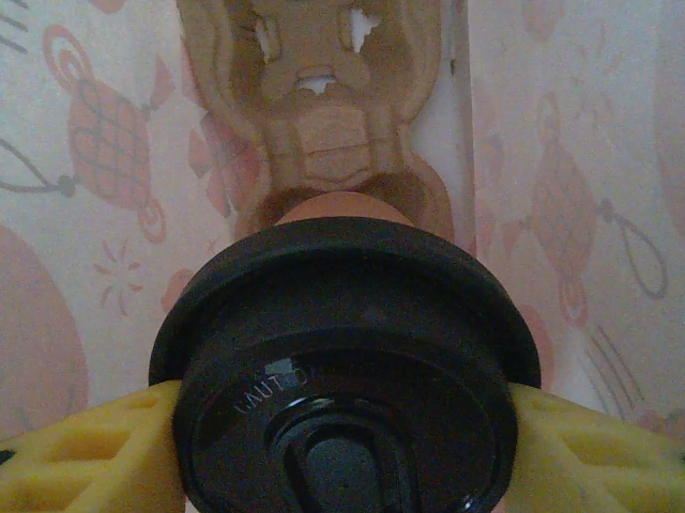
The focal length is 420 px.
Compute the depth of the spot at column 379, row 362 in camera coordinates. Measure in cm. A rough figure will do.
7

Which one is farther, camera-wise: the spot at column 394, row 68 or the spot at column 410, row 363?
spot at column 394, row 68

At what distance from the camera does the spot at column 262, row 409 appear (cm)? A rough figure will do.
7

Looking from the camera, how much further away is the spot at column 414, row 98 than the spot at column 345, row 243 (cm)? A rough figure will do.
12

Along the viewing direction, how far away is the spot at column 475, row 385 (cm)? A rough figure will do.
7

